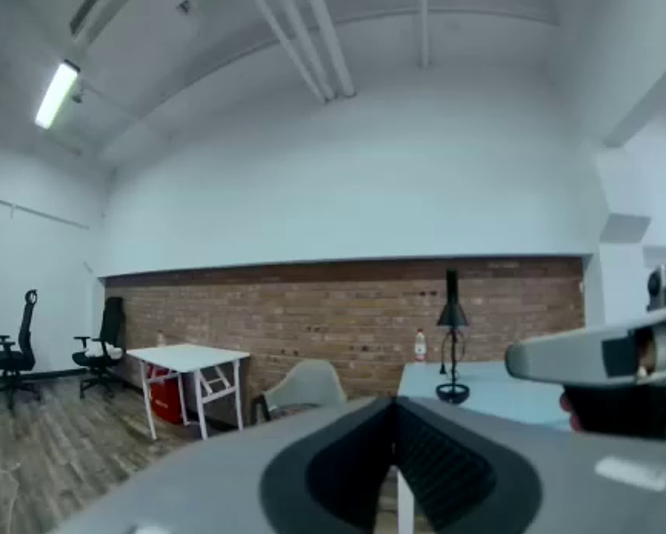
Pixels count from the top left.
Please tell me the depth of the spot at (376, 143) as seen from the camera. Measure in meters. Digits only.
1.512

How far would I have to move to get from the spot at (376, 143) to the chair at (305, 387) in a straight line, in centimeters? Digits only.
166.2

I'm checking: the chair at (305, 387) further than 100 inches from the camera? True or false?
False.

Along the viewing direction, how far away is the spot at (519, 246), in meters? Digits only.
1.089

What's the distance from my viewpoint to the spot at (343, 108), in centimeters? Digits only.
166.7

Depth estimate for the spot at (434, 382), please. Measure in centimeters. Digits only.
94.5

